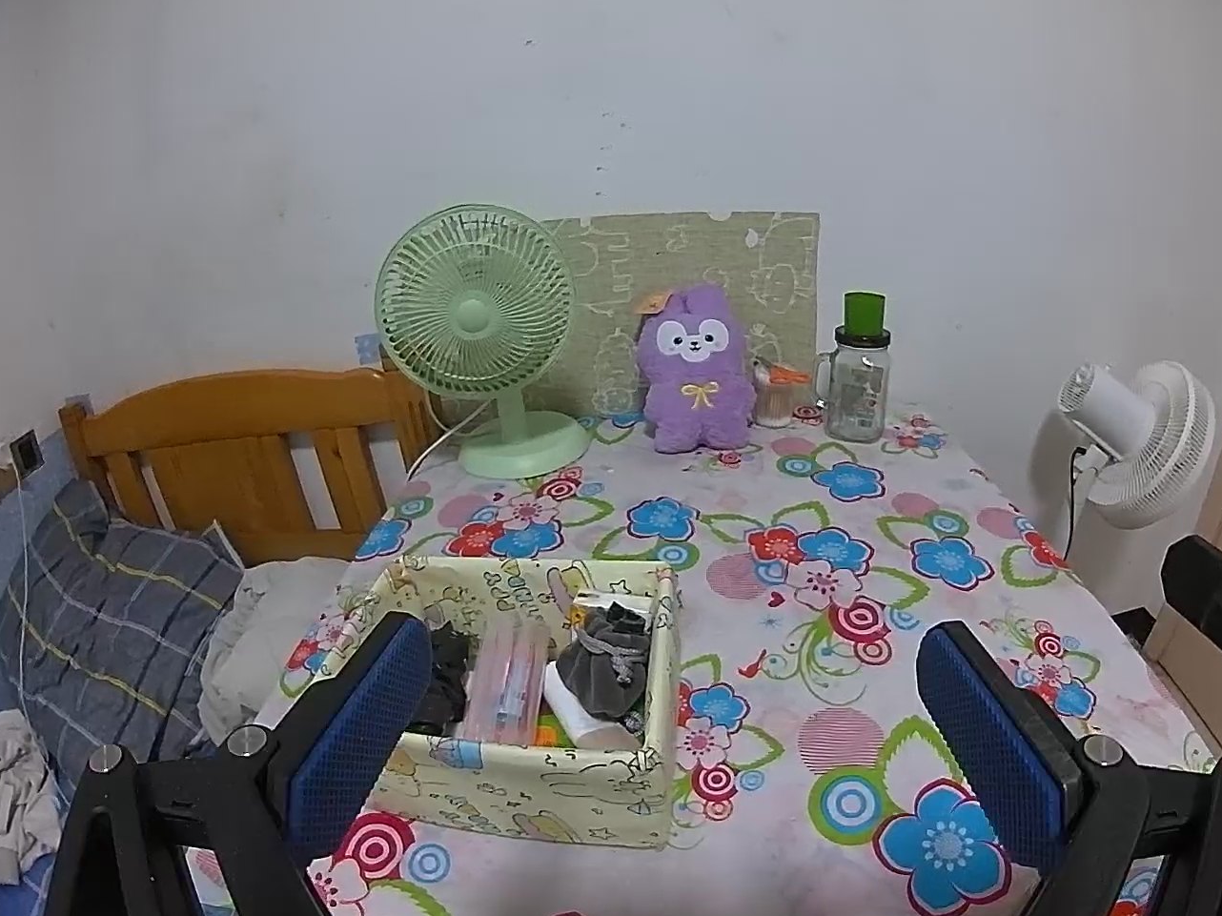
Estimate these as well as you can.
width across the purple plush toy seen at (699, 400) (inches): 5.0
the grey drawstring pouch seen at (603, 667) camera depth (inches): 12.0
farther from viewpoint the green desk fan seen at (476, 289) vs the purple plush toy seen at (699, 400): purple plush toy
